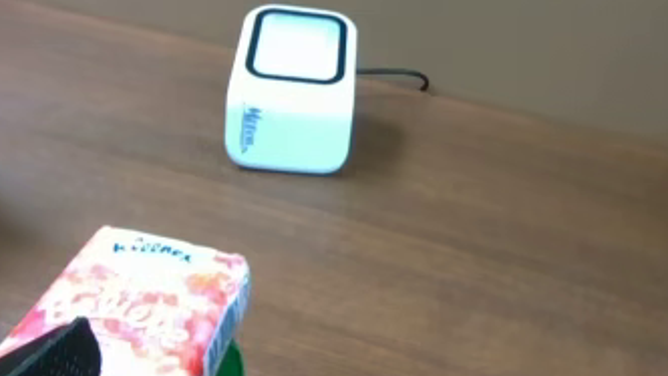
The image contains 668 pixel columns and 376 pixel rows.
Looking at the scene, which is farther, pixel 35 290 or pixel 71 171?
pixel 71 171

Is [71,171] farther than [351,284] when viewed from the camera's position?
Yes

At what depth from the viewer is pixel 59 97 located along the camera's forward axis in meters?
0.554

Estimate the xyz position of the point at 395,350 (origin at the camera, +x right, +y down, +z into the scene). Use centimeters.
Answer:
(3.3, 8.4, 34.8)

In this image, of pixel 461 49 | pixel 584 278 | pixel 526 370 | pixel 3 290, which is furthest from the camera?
pixel 461 49

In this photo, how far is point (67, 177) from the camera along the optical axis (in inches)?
18.01

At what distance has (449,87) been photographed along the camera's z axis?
24.50 inches

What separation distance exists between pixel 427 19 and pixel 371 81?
8.2 centimetres

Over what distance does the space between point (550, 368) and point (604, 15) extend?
1.104ft

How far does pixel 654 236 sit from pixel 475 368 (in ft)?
0.657

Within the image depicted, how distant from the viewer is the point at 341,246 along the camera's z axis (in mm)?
417

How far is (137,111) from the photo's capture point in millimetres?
545

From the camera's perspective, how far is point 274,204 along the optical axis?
45.0 centimetres

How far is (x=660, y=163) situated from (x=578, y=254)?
0.590 ft

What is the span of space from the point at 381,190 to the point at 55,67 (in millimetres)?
325

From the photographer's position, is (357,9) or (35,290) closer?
(35,290)

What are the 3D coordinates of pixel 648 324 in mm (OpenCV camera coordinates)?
(186, 81, 375)

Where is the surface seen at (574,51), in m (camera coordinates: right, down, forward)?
(0.218, -0.123, 0.563)

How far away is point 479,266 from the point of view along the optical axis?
1.342ft

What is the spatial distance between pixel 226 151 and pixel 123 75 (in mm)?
161

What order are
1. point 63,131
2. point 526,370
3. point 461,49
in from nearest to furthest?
point 526,370 → point 63,131 → point 461,49

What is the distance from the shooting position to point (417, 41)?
1.999 ft

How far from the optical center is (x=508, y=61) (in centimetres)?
58.9
